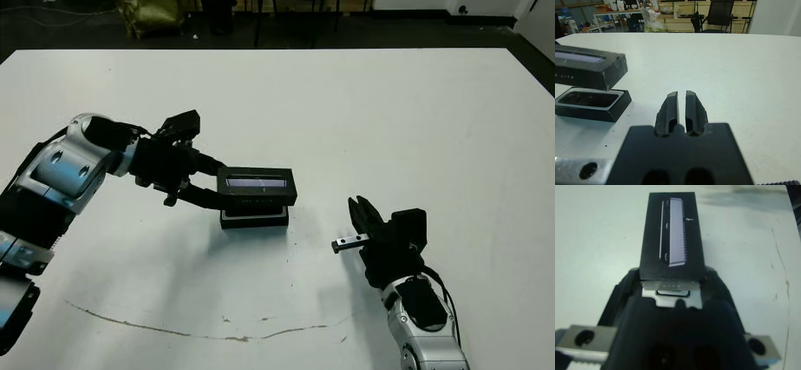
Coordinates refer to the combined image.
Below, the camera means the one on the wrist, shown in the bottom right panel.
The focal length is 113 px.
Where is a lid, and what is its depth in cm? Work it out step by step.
Position in the image: (672, 234)
Opposite edges: (643, 239), (701, 239)
Size in pixels = 701 - 643 = 58 px
Actual size ~ 5.3 cm
Distance = focal length * actual size / size in pixels = 113 * 5.3 / 58 = 10.3 cm
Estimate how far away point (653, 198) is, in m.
0.126
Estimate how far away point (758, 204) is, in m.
0.224
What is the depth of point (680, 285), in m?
0.100
